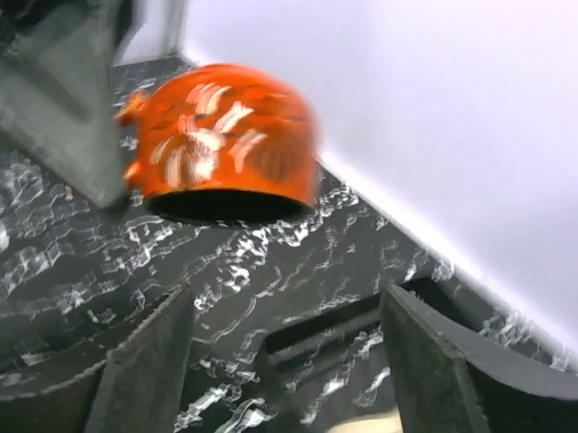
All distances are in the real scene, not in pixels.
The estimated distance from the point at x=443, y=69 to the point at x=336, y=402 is 50.9 centimeters.
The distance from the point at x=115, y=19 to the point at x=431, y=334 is 20.7 centimeters.
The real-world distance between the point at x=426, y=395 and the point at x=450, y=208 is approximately 71.0 centimeters.
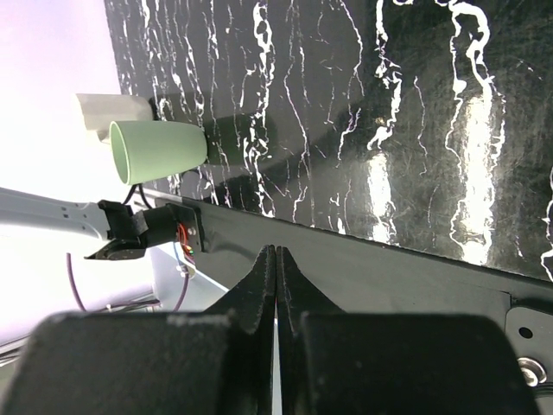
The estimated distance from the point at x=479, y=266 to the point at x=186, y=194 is 44.4 centimeters.
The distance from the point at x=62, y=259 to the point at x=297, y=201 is 67.7 centimeters.
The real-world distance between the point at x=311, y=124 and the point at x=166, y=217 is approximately 35.8 centimeters.
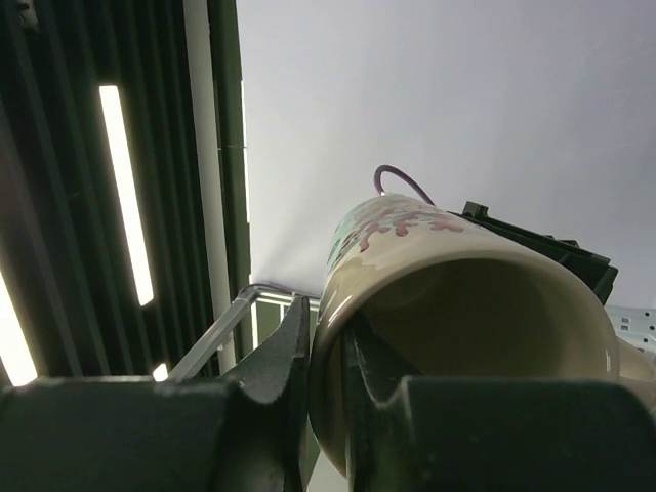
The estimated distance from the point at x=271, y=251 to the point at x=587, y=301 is 92.5 centimeters.
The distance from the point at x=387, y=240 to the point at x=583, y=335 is 7.2 centimeters.
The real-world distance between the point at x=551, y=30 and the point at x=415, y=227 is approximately 73.9 centimeters.
